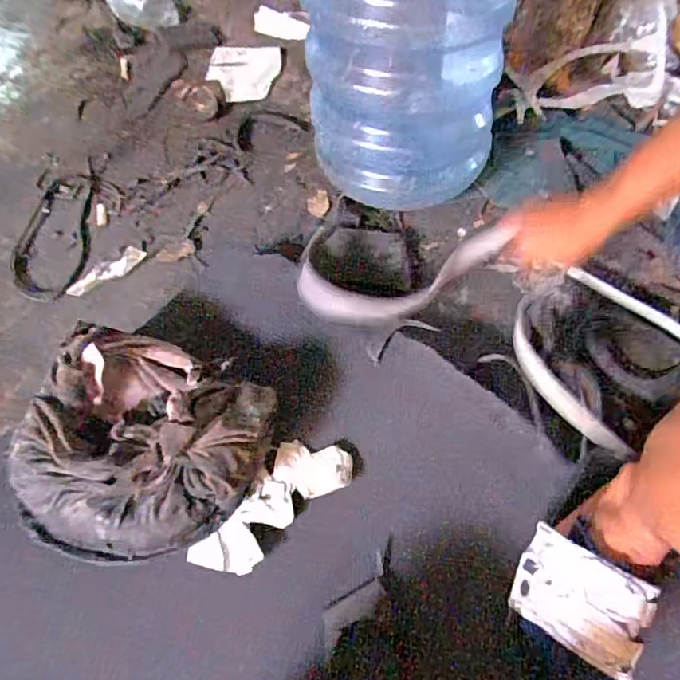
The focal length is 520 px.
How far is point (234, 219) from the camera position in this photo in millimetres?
785

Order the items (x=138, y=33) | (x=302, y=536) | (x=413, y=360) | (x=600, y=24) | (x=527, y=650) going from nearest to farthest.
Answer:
(x=527, y=650) → (x=302, y=536) → (x=413, y=360) → (x=600, y=24) → (x=138, y=33)

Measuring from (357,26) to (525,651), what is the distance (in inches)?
25.09

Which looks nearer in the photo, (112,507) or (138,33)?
(112,507)

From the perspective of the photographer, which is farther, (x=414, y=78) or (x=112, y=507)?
(x=414, y=78)

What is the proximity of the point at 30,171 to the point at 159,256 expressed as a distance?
0.996 feet

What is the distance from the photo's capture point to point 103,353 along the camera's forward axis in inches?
21.72

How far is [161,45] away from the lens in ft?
3.441

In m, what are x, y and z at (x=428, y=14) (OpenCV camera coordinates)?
(0.089, -0.322, 0.537)

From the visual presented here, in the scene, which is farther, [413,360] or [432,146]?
[432,146]

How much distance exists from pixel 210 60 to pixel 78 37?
0.273m

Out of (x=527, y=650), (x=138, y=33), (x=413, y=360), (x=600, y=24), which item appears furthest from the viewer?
(x=138, y=33)

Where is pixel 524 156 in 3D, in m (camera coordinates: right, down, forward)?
(0.288, -0.283, 0.821)

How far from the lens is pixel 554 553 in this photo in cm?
43.8

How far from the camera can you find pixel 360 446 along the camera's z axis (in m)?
0.562

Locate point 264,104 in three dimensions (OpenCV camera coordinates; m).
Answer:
(-0.133, -0.414, 0.949)

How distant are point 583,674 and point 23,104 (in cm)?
116.0

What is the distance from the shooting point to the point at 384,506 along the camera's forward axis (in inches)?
20.92

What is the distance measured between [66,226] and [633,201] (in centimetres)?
73.5

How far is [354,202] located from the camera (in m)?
0.788

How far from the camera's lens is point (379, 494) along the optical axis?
53.8 centimetres

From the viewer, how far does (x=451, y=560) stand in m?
0.500

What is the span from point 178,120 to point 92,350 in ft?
1.768
